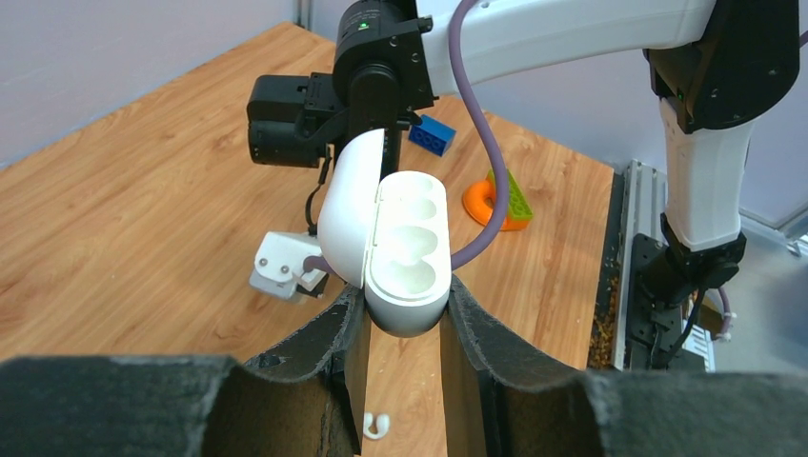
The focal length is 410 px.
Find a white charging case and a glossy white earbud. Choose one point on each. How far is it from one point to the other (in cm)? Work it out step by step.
White charging case: at (382, 224), depth ~ 11.9 cm
Glossy white earbud: at (382, 419), depth ~ 38.4 cm
Gap in the image plane ~ 17.9 cm
Depth gap = 38.4 - 11.9 = 26.5 cm
Distance = sqrt(gap in the image plane**2 + depth gap**2) = sqrt(17.9**2 + 26.5**2) = 32.0 cm
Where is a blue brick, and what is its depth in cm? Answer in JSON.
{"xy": [430, 135], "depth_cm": 64.8}
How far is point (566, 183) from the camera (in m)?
0.697
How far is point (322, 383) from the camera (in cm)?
6.0
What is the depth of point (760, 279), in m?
0.651
